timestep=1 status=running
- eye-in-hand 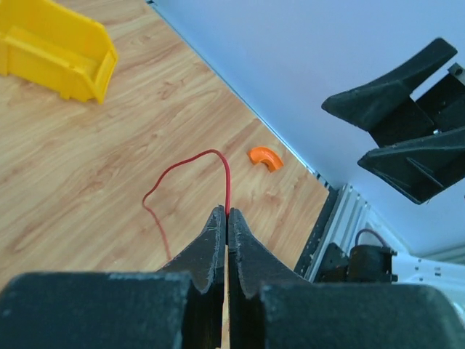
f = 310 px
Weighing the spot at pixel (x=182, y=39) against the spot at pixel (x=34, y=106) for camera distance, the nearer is the spot at pixel (x=34, y=106).
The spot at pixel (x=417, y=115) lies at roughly 11.4 inches from the camera.
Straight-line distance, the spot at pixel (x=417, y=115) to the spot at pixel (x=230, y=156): 16.1 inches.
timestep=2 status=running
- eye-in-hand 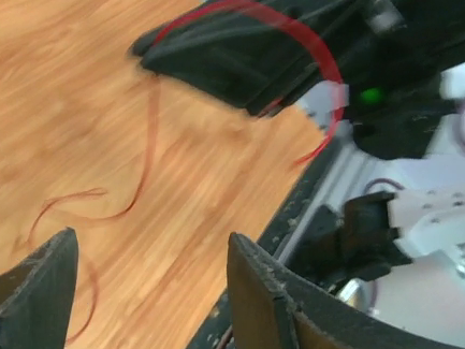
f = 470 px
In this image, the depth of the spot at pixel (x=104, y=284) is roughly 18.4 inches.
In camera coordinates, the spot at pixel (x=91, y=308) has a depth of 17.7 inches.
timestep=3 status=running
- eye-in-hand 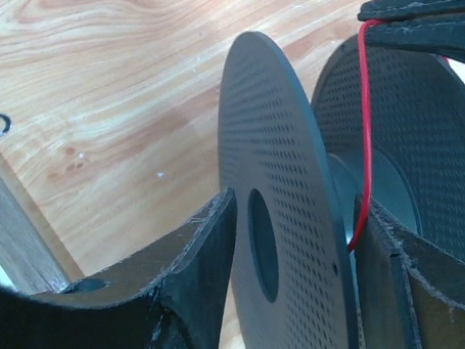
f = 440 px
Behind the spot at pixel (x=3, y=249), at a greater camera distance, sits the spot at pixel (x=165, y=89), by 2.1 inches.
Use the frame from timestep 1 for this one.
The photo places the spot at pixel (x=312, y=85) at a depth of 29.2 inches.
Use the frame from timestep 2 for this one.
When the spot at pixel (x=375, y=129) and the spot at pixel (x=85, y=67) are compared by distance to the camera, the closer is the spot at pixel (x=375, y=129).
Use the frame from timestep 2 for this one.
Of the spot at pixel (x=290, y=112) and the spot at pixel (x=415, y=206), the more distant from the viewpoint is the spot at pixel (x=290, y=112).
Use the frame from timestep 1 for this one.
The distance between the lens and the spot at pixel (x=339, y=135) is 30.8 inches.
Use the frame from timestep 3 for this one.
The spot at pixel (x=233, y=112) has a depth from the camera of 7.8 inches.
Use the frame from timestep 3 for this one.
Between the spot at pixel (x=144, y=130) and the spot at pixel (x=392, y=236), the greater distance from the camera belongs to the spot at pixel (x=144, y=130).
